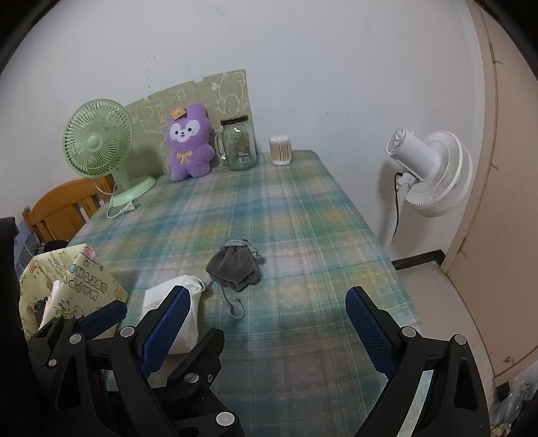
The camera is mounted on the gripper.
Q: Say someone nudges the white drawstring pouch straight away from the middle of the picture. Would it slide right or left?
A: left
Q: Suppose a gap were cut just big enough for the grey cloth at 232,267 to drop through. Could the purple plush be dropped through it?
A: no
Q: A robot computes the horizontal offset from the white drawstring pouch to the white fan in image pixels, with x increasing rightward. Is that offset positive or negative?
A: positive
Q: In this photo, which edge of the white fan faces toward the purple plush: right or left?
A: left
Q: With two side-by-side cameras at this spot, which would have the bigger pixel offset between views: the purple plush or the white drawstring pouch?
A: the white drawstring pouch
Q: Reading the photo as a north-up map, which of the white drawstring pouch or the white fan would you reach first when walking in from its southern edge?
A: the white drawstring pouch
